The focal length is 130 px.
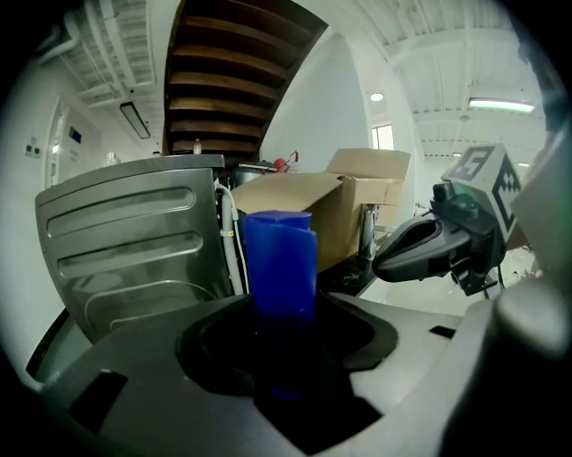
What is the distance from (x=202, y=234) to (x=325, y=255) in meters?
0.385

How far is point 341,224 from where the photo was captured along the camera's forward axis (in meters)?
0.392

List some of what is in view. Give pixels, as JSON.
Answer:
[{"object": "blue bottle", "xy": [280, 264]}]

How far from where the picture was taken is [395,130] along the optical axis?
3.678 feet

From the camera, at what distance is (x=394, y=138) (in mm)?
1166

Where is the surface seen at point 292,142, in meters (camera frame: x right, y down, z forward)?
(0.073, -1.008, 1.441)

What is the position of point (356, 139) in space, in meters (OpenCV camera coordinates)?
(0.549, -0.693, 0.884)

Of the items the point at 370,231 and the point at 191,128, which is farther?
the point at 191,128

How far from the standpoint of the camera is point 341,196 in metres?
0.362

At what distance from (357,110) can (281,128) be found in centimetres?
102.8

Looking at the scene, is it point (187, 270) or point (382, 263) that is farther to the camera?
point (187, 270)

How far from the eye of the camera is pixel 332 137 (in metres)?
1.035

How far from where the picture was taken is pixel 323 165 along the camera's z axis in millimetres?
1207

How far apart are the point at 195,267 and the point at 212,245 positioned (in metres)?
0.066

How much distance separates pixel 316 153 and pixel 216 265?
1325mm

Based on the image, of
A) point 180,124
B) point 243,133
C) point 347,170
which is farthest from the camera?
point 243,133

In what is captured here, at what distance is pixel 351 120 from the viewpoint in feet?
2.795

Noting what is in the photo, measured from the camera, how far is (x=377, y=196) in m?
0.418
